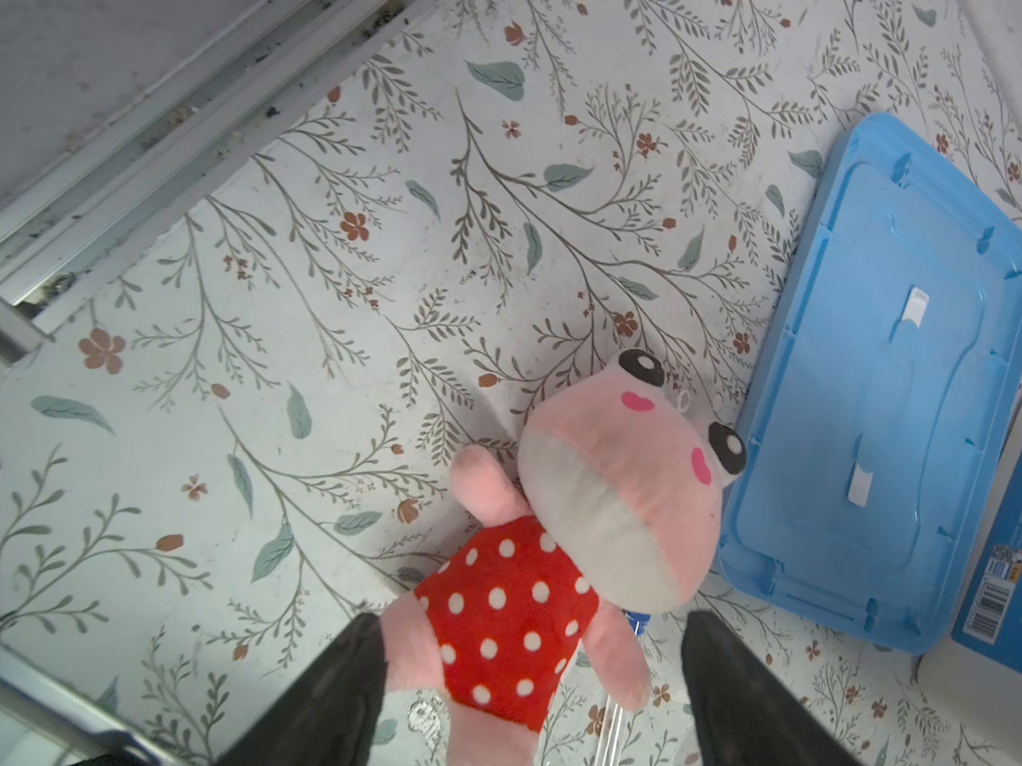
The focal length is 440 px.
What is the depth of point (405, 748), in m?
0.24
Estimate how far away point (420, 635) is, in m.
0.20
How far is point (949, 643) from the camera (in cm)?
35.0
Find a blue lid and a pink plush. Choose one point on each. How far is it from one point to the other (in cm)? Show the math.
Blue lid: at (900, 332), depth ≈ 33.8 cm
Pink plush: at (604, 544), depth ≈ 19.2 cm
Offset across the image ≈ 27.3 cm
Depth offset = 33.8 - 19.2 = 14.6 cm
Total distance = sqrt(offset across the image^2 + depth offset^2) = sqrt(27.3^2 + 14.6^2) = 31.0 cm
